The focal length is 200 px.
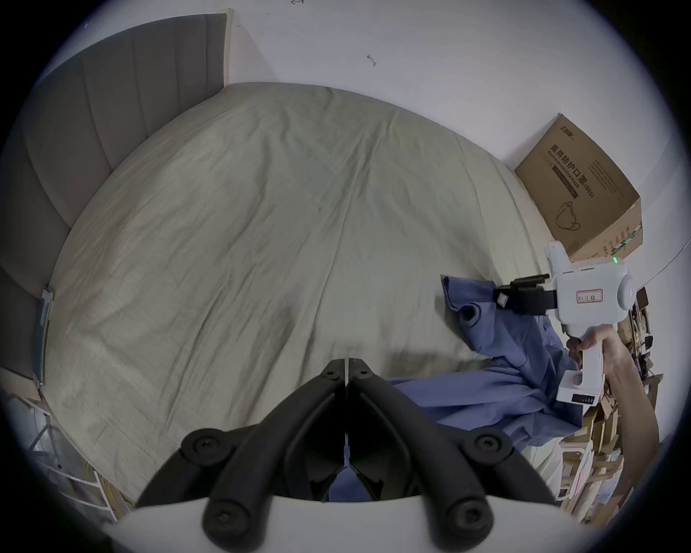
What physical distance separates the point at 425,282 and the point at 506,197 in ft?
1.800

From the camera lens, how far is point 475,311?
0.725 feet

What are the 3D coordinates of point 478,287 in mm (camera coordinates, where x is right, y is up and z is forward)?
(193, -14, 259)

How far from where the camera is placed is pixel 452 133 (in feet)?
2.153

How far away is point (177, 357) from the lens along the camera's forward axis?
0.468ft

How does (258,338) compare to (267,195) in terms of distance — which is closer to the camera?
(258,338)

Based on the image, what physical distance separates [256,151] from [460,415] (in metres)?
0.478

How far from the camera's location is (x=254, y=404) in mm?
147

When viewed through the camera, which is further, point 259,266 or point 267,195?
point 267,195

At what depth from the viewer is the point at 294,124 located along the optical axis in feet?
1.170

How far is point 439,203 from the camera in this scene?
338 millimetres

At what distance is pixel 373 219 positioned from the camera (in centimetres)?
27.4

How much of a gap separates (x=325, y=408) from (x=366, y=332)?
0.136 m

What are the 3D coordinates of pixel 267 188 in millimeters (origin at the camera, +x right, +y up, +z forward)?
(-108, 125, 255)

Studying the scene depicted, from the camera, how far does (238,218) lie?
0.733ft

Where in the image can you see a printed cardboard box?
(583, 188)

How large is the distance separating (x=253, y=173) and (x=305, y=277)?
0.189m

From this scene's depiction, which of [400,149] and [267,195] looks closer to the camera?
[267,195]

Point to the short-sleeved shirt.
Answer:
[501, 378]
